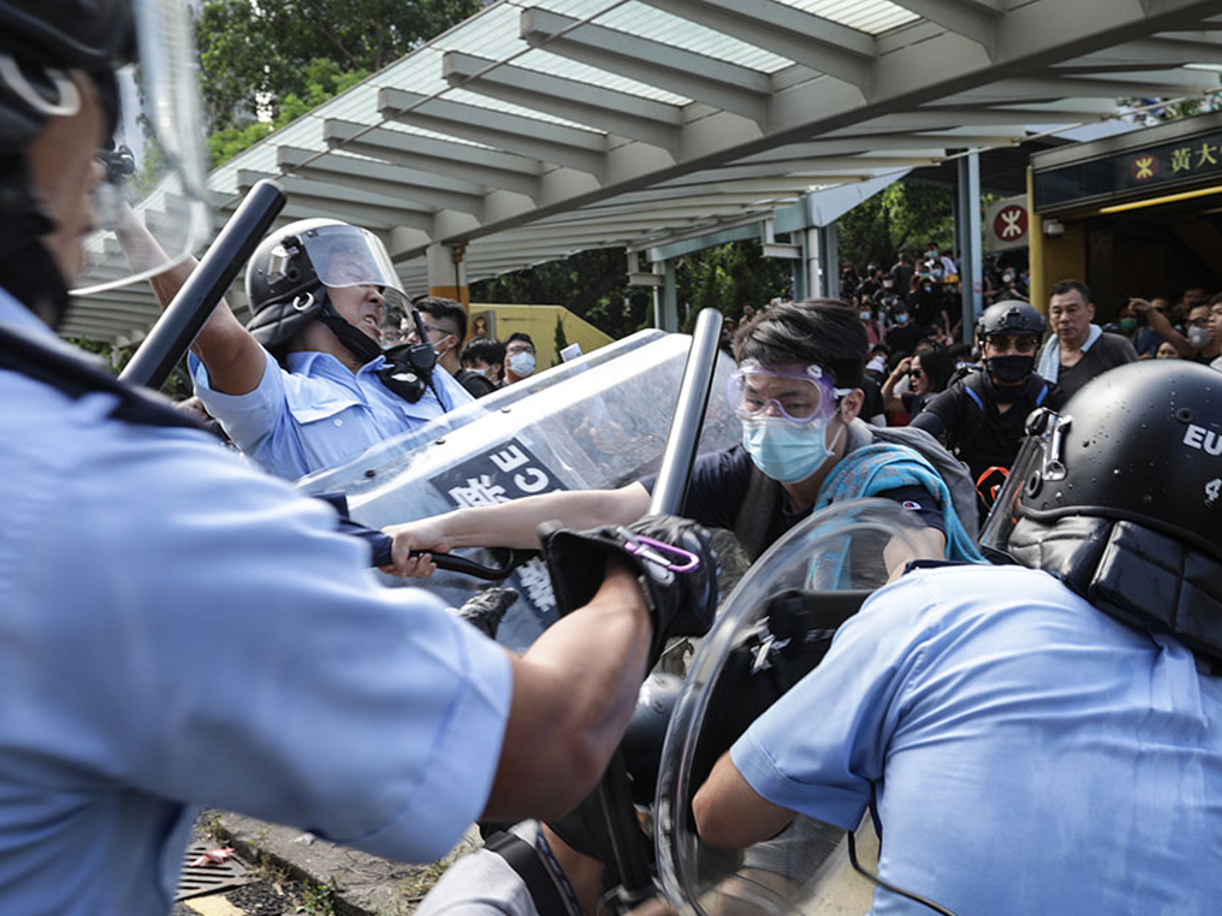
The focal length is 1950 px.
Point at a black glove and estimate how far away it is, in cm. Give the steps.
Position in the image: (650, 562)
Endpoints: (540, 544), (718, 591)
Apparent size = √((718 − 540)² + (591 − 544)²) = 184 px
True size ≈ 17.1 cm
Distance = focal length × true size ÷ apparent size = 1950 × 17.1 ÷ 184 = 181.2 cm
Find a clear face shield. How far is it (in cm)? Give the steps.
Position in the image: (1025, 476)
Endpoints: (987, 547), (1058, 415)
Apparent size = √((1058 − 987)² + (547 − 415)²) = 150 px
True size ≈ 18.5 cm
Distance = focal length × true size ÷ apparent size = 1950 × 18.5 ÷ 150 = 240.5 cm
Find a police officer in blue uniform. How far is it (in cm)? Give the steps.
Position in the image: (312, 348)
Endpoints: (116, 232), (431, 419)
Apparent size = √((431 − 116)² + (419 − 232)²) = 366 px
True size ≈ 64.0 cm
Distance = focal length × true size ÷ apparent size = 1950 × 64.0 ÷ 366 = 341.0 cm
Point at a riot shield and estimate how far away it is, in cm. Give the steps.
Position in the image: (531, 456)
Endpoints: (368, 525), (729, 361)
Apparent size = √((729 − 368)² + (525 − 361)²) = 397 px
True size ≈ 57.1 cm
Distance = focal length × true size ÷ apparent size = 1950 × 57.1 ÷ 397 = 280.5 cm
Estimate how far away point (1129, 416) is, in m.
2.25
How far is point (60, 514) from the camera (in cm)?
142.4
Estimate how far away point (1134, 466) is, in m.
2.22
